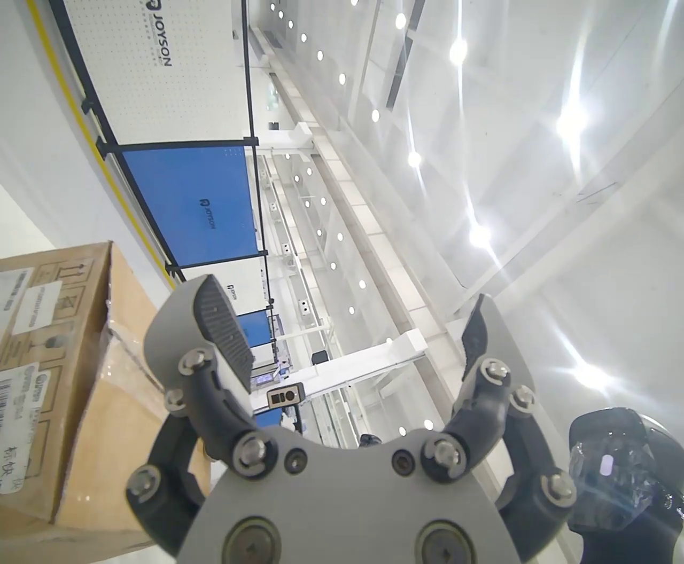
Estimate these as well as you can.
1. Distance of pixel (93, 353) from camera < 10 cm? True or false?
False.
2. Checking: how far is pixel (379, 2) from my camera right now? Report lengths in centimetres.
496.6 cm.
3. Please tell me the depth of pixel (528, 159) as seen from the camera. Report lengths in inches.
148.6 in.
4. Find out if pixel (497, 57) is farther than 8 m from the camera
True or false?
False.
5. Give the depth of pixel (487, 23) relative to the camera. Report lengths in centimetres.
362.1 cm.
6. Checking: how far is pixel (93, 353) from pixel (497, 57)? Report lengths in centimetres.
555.5 cm.
